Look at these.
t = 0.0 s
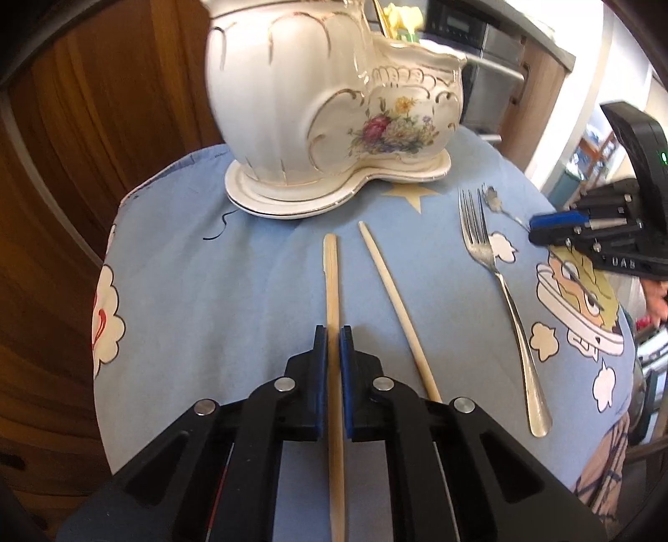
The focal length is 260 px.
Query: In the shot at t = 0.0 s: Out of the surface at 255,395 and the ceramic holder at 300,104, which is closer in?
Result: the surface at 255,395
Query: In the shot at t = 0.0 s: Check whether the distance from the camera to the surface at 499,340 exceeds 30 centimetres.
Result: no
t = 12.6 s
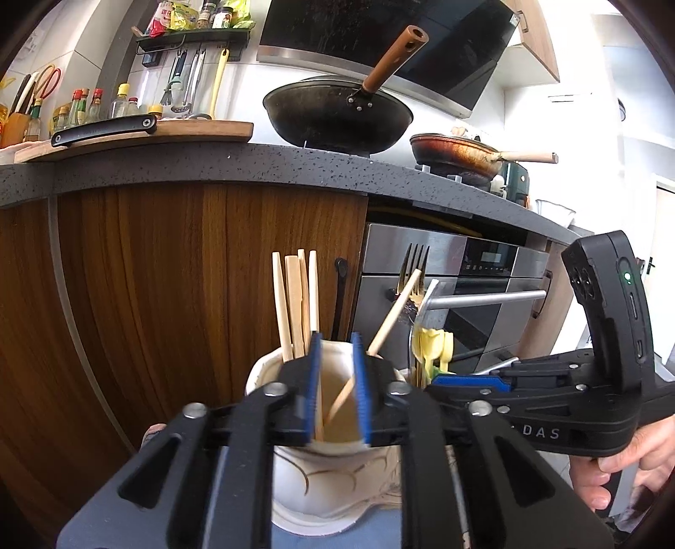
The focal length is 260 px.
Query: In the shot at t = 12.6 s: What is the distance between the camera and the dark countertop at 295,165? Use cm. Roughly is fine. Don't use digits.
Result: twenty-seven centimetres
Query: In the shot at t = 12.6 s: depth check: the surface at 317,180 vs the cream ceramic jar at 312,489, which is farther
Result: the surface at 317,180
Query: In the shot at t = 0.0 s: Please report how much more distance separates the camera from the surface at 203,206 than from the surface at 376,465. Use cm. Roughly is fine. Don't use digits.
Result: eight centimetres
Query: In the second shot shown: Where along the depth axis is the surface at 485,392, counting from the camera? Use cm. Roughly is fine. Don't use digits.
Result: thirteen centimetres
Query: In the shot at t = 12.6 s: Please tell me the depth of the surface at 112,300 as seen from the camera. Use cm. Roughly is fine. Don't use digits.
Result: twenty-seven centimetres
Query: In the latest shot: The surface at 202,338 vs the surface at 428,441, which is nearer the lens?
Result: the surface at 428,441
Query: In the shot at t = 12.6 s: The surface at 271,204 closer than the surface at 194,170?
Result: no
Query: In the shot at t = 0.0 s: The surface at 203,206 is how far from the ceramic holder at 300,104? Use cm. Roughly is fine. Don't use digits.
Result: eleven centimetres
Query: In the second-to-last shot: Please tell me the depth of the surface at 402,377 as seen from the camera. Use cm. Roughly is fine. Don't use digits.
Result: twelve centimetres
